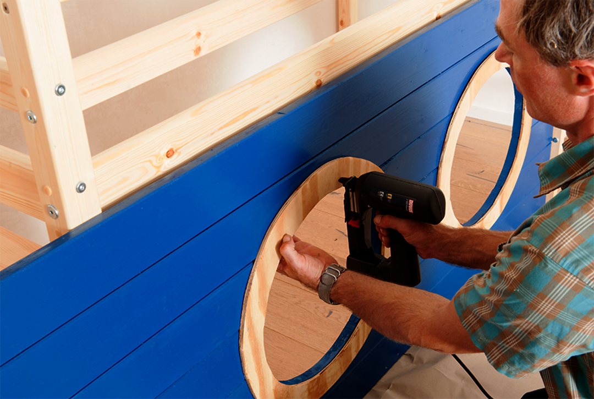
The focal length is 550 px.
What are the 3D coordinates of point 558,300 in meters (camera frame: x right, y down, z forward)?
(0.42, 0.16, 0.90)

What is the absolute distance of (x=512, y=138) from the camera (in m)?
2.18

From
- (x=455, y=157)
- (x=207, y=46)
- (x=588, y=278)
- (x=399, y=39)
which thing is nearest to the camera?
(x=588, y=278)

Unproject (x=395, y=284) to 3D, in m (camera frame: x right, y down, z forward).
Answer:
(0.22, 0.19, 1.24)

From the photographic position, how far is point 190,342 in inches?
43.7

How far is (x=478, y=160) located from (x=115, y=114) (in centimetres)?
223

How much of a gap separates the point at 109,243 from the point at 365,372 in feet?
4.05

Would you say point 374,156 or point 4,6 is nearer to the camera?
point 4,6

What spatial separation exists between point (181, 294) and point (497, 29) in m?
0.77

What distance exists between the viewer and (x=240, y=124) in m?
1.11

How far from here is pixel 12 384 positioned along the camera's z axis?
0.80 m

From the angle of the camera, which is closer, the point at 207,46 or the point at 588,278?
the point at 588,278

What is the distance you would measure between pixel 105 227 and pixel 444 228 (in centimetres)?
92

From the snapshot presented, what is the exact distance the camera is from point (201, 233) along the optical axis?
3.45 feet

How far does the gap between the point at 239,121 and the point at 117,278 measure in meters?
0.39

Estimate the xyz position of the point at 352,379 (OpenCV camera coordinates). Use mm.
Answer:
(177, 576, 1775)

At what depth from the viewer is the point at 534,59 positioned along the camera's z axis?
3.18 ft

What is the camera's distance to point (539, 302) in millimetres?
911

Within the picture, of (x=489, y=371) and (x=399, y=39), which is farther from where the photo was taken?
(x=489, y=371)

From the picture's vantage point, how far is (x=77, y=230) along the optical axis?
0.83 m

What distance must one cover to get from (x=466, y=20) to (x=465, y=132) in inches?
86.9

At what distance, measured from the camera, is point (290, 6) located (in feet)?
4.25

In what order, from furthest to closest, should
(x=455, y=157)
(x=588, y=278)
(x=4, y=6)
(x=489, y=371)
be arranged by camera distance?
1. (x=455, y=157)
2. (x=489, y=371)
3. (x=588, y=278)
4. (x=4, y=6)
